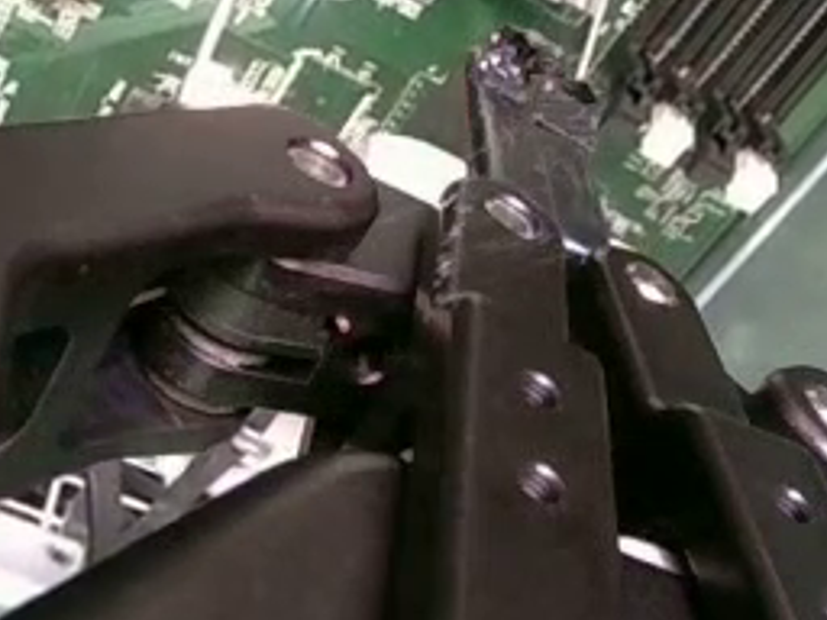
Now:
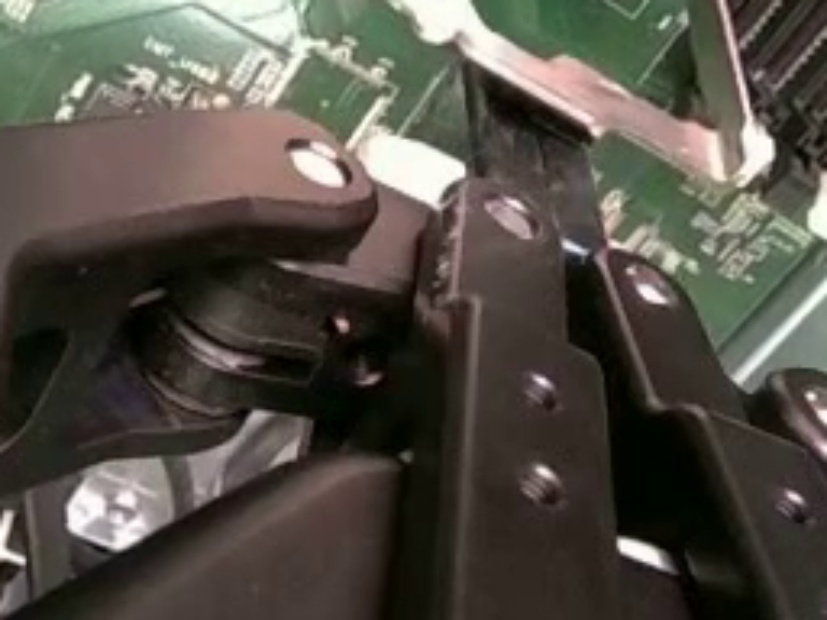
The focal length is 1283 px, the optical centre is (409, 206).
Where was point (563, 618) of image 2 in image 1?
on the gripper
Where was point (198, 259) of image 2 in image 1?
on the gripper
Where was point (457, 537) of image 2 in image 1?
on the gripper
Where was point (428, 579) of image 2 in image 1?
on the gripper
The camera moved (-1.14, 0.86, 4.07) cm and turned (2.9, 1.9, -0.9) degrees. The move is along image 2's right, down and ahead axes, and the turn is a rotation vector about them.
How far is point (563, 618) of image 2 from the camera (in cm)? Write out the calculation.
Same point in image 1: it moves with the camera, so can't triangulate
Estimated depth ≈ 7.3 cm
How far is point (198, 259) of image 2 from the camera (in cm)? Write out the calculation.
Same point in image 1: it moves with the camera, so can't triangulate
Estimated depth ≈ 10.2 cm
